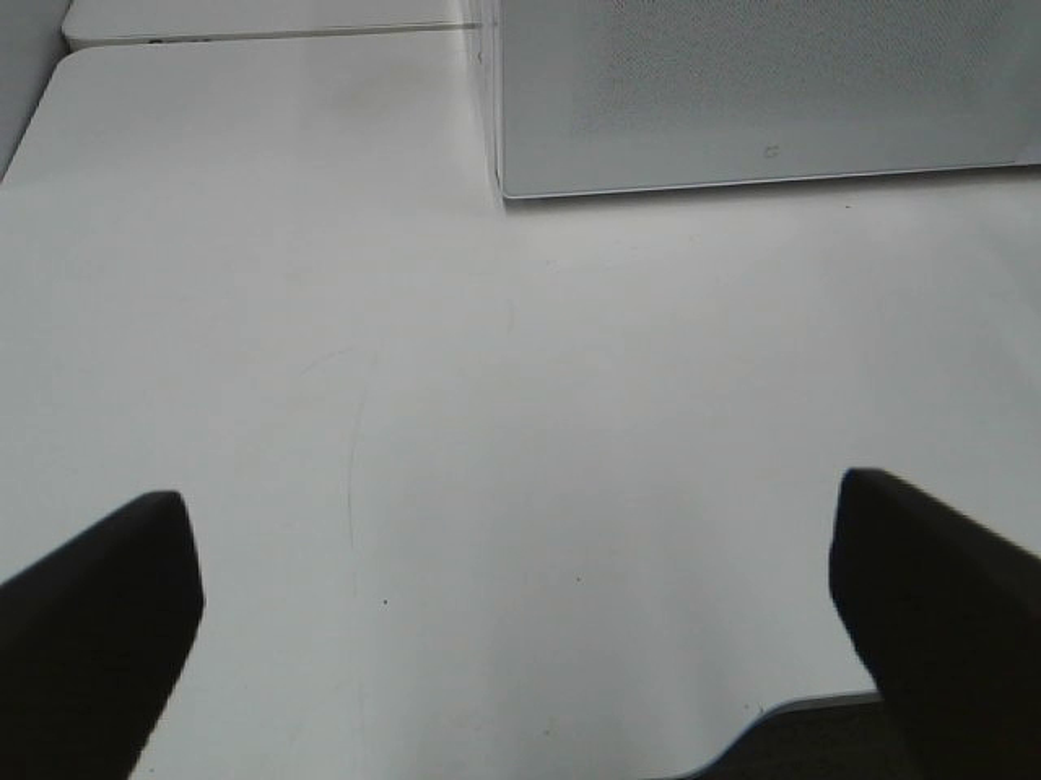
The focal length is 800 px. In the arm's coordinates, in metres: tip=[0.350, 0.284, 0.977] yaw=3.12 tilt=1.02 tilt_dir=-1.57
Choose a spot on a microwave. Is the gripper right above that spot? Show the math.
Microwave: at (615, 96)
Going straight down, the gripper lands: below the image
Offset right in the image ≈ 0.057 m
Offset up in the image ≈ 0.371 m
Image right, in the arm's axes = (cos(yaw), sin(yaw)) = (cos(3.12), sin(3.12)) = (-1.000, 0.022)
Image up, in the arm's axes = (-sin(yaw), cos(yaw)) = (-0.022, -1.000)
Move = offset right × image right + offset up × image up = 0.057 × (-1.000, 0.022) + 0.371 × (-0.022, -1.000) = (-0.065, -0.370) m
Target = tip + move = (0.350, 0.284) + (-0.065, -0.370) = (0.285, -0.086) m
Distance to move = √((-0.065)² + (-0.370)²) = 0.376 m
Lined up (within 0.02 m)? 0.376 ≥ 0.02, so no
